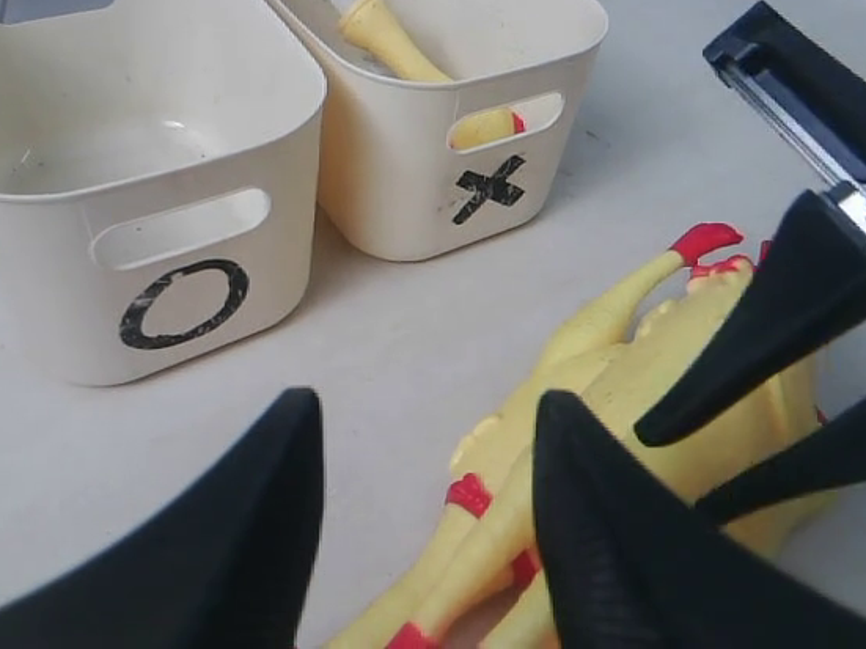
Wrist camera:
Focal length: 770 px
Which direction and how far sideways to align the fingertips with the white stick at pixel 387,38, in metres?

0.027 metres to the left

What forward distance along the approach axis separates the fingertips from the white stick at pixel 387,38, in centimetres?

about 44.0 centimetres

